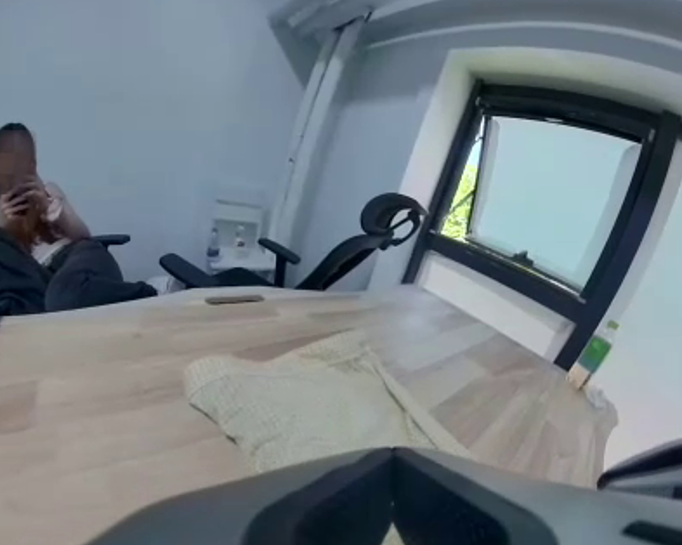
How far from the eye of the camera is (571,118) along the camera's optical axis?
2.603 ft

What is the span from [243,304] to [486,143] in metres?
1.409

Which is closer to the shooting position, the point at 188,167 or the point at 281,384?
the point at 281,384

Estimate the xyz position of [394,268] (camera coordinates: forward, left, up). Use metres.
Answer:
(1.359, -0.279, 0.027)

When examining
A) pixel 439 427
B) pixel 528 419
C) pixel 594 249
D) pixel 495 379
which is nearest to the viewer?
pixel 439 427

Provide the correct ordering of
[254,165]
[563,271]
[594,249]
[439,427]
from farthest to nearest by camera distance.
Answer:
[254,165]
[563,271]
[594,249]
[439,427]

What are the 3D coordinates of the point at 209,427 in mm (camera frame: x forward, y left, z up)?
(229, 141, -151)

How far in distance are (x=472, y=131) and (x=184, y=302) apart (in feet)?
4.684

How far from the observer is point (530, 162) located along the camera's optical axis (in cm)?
107.9

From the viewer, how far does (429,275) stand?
137.6 centimetres

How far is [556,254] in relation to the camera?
3.512ft

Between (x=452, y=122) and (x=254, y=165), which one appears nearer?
(x=452, y=122)

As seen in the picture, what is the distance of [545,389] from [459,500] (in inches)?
23.53

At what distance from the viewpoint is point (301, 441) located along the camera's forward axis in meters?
0.224

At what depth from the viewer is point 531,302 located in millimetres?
938

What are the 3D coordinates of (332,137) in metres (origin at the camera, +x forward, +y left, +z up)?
(1.642, 0.072, 0.858)

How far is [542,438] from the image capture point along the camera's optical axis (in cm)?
28.6

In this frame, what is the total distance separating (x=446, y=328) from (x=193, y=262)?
1.673m

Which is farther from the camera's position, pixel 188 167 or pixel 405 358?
pixel 188 167

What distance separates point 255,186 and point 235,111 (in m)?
0.496

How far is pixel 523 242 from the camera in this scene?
47.86 inches

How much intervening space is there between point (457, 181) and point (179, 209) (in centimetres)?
162.2

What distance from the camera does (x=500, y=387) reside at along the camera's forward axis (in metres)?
0.408
